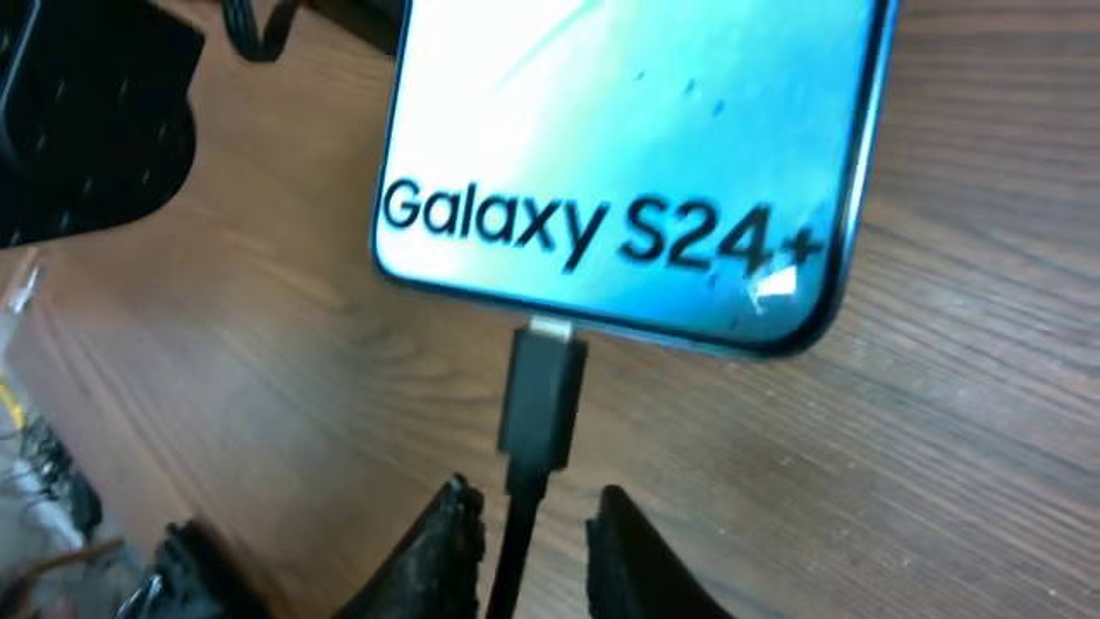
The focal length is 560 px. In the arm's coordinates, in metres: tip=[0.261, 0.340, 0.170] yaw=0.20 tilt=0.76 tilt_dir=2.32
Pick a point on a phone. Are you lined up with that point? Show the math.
Phone: pixel (631, 136)
Spot straight below the gripper: (543, 511)
Offset right in the picture: about 0.024 m
Offset up in the picture: about 0.053 m
Picture right, in the arm's axes = (cos(yaw), sin(yaw)) = (cos(0.20), sin(0.20)) = (0.980, 0.199)
Picture up, in the arm's axes = (-sin(yaw), cos(yaw)) = (-0.199, 0.980)
Move = offset right * picture right + offset up * picture up = 0.024 * (0.980, 0.199) + 0.053 * (-0.199, 0.980) = (0.013, 0.057) m
New position = tip + move = (0.261, 0.340) + (0.013, 0.057) = (0.274, 0.397) m
Distance to move = sqrt(0.013^2 + 0.057^2) = 0.058 m
Lined up (within 0.02 m)? 0.058 >= 0.02, so no
